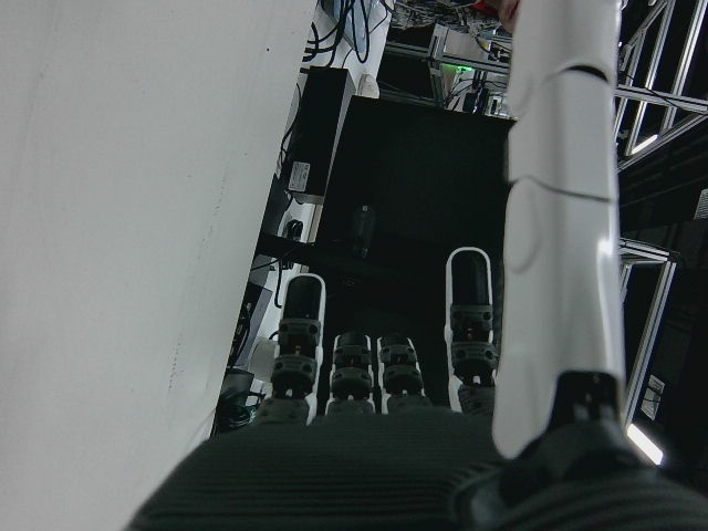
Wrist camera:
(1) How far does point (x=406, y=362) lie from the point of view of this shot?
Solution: 220 millimetres.
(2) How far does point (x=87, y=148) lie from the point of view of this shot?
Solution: 348 millimetres.
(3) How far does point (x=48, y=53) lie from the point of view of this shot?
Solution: 299 millimetres.
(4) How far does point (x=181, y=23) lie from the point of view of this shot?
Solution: 408 millimetres.
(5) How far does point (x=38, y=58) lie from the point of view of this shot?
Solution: 294 millimetres.
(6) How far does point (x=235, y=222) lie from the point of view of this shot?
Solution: 586 millimetres.
